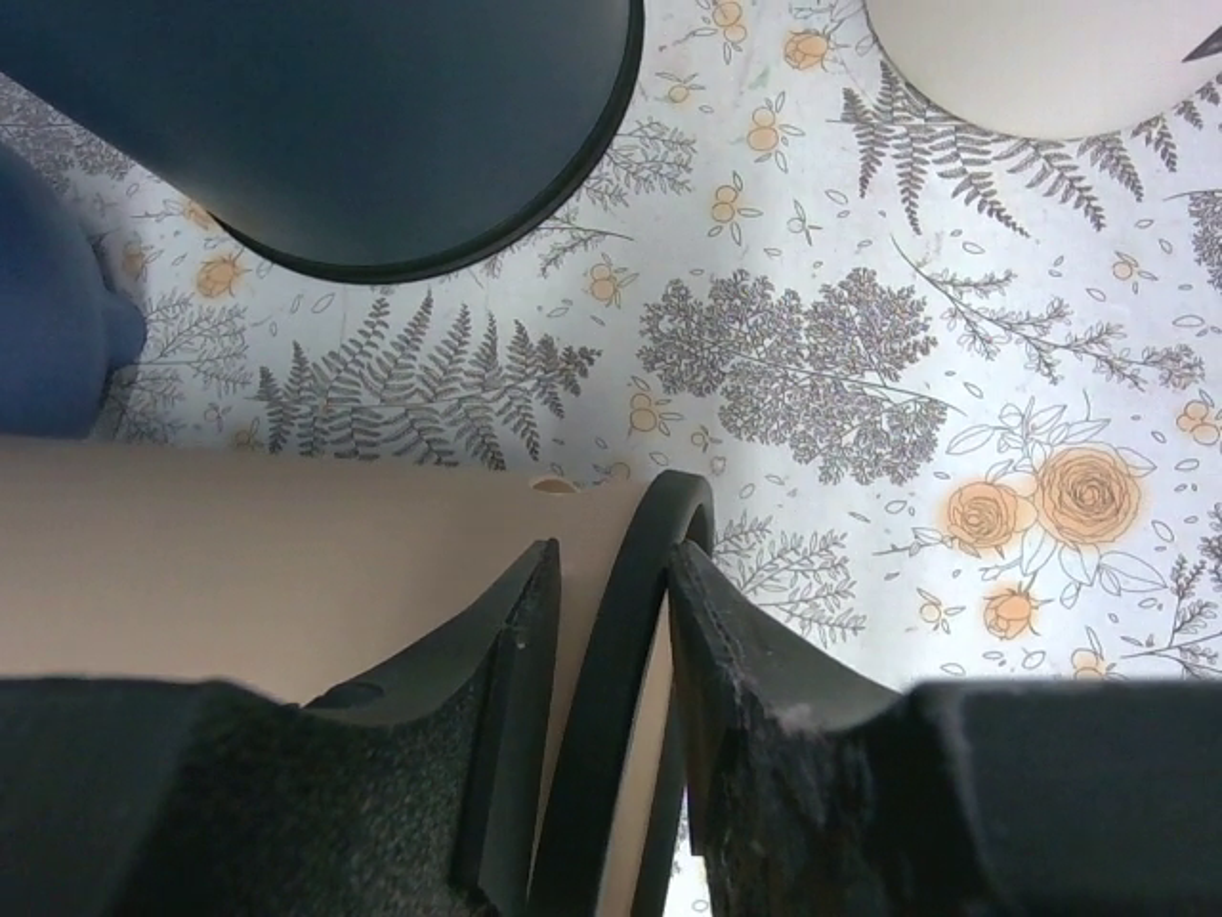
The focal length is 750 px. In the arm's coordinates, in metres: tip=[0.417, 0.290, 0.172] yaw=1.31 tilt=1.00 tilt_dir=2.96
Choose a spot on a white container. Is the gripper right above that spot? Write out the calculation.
White container: pixel (1054, 67)
Spot straight below the gripper: (668, 558)
Offset right in the picture: about 0.143 m
Offset up in the picture: about 0.172 m
Picture right, in the arm's axes = (cos(yaw), sin(yaw)) = (cos(1.31), sin(1.31)) = (0.258, 0.966)
Picture up, in the arm's axes = (-sin(yaw), cos(yaw)) = (-0.966, 0.258)
Move = offset right * picture right + offset up * picture up = 0.143 * (0.258, 0.966) + 0.172 * (-0.966, 0.258) = (-0.129, 0.183) m
Target = tip + move = (0.417, 0.290) + (-0.129, 0.183) = (0.288, 0.473) m
Length of the move = sqrt((-0.129)^2 + 0.183^2) = 0.224 m
Lined up (within 0.02 m)? 0.224 >= 0.02, so no
